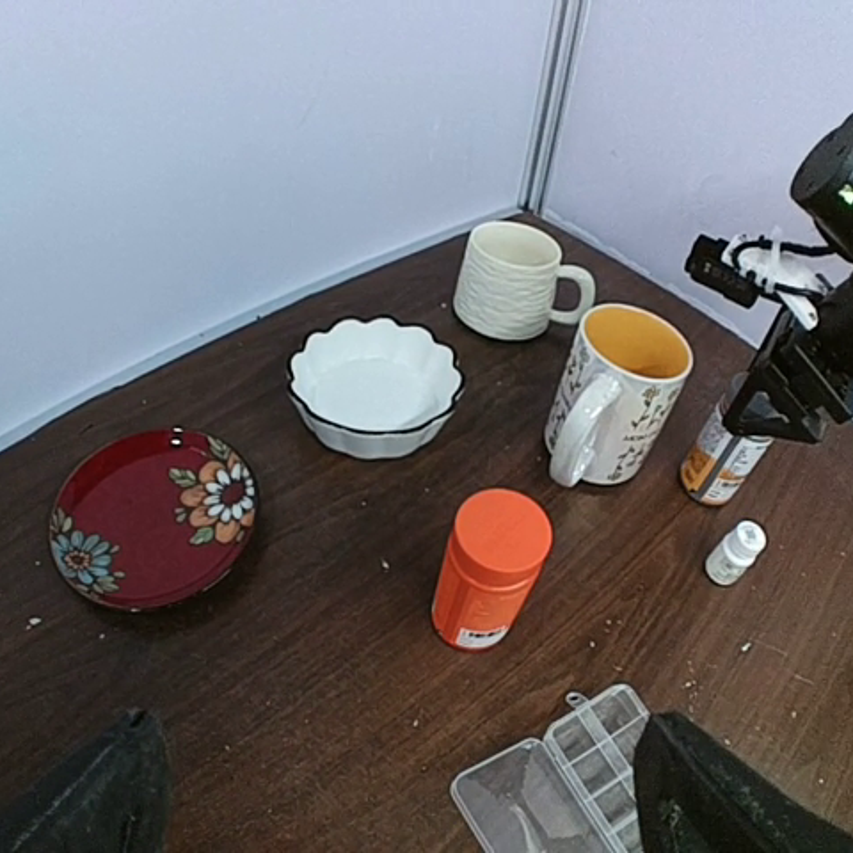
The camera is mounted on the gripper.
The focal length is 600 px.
- If a spotlight sweeping sideways lit the orange bottle @ <498, 546> first and then the small white bottle @ <743, 542>, which way was it moving, right or left?
- Right.
- Hit the red plate @ <155, 516> from its right side, as seen in the image: would it move toward the picture's middle?
- No.
- Which way should the camera pan to push the red plate @ <155, 516> further from the centre of the view, right or left?
- Right.
- Which direction, left or right, is a sideways-moving arm going if it passes over the small white bottle @ <743, 542> before the orange bottle @ <498, 546>?
- Left.
